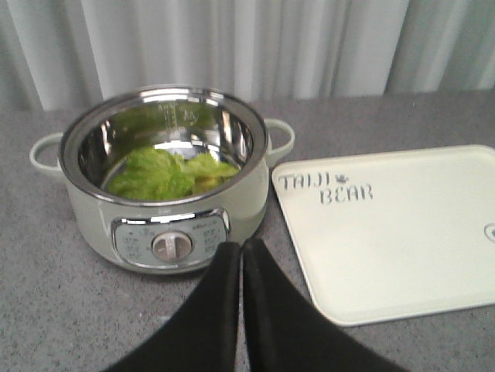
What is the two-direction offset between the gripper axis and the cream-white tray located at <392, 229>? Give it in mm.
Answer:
right by 208, then down by 186
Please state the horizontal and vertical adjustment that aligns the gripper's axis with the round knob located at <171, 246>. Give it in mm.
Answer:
left by 62, then down by 133
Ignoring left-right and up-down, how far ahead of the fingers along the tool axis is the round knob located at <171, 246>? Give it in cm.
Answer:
21.8
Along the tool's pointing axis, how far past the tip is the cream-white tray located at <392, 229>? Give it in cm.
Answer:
33.8
